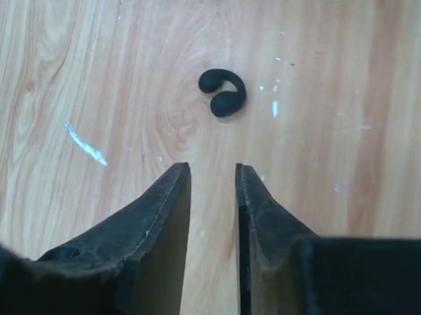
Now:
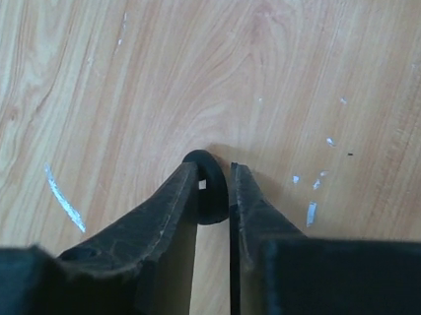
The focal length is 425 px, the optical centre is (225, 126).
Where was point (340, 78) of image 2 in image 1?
[278, 19]
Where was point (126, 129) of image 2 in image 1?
[133, 78]
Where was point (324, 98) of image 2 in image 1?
[270, 33]
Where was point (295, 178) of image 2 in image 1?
[261, 87]
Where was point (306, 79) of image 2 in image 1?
[256, 23]
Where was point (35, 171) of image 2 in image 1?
[56, 127]
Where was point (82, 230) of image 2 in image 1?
[104, 164]
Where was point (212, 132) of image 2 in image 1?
[199, 68]
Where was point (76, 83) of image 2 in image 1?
[86, 52]
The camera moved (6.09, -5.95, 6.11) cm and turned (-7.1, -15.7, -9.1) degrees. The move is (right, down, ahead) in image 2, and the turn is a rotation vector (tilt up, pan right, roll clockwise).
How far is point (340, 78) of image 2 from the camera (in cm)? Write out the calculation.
Same point in image 1: (278, 19)
Lens distortion: small
Corrected for the turn = (278, 19) rotated by (7.1, 15.7, 9.1) degrees = (432, -30)
Disparity in y = -30 - 78 = -108 px
Pixels from centre = -30 - 126 = -156 px
Depth = (focal length · move down - pixels from centre · move ahead) / disparity = (425 · (-5.95) - (-156) · 6.11) / (-108) = (-2528.75 - (-953.16)) / (-108) = -1575.59 / (-108) = 14.6 cm
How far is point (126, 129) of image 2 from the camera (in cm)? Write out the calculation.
Same point in image 1: (133, 78)
Lens distortion: small
Corrected for the turn = (133, 78) rotated by (7.1, 15.7, 9.1) degrees = (263, 20)
Disparity in x = 263 - 126 = 137 px
Pixels from centre = 263 - 225 = 38 px
Depth = (focal length · move right - pixels from centre · move ahead) / disparity = (425 · 6.09 - 38 · 6.11) / 137 = (2588.25 - 232.18) / 137 = 2356.07 / 137 = 17.2 cm
